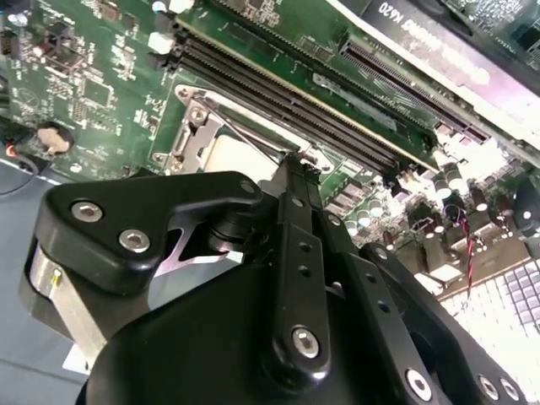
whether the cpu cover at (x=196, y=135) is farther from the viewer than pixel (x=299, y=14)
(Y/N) Y
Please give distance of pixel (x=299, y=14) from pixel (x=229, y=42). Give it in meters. distance from pixel (x=299, y=14) to pixel (x=229, y=42) is roughly 0.039 m
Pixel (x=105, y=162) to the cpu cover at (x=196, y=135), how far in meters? A straight line from pixel (x=105, y=162) to the cpu cover at (x=196, y=135) would be 0.081 m long.
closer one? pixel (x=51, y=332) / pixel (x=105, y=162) In the comparison between pixel (x=51, y=332) and pixel (x=105, y=162), the closer to the camera is pixel (x=51, y=332).
